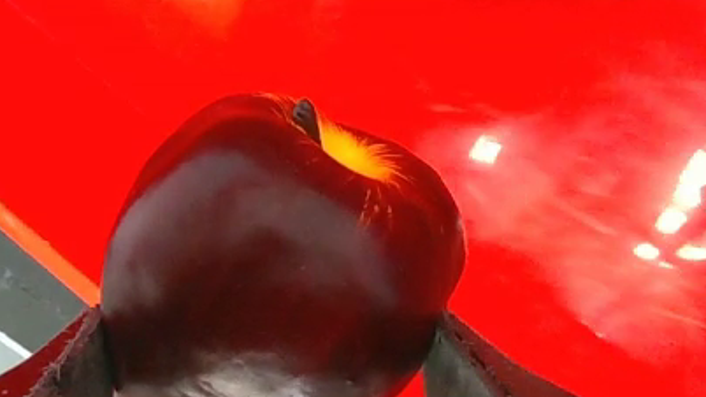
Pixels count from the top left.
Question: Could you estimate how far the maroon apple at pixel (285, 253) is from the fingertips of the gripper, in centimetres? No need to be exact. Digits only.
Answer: 3

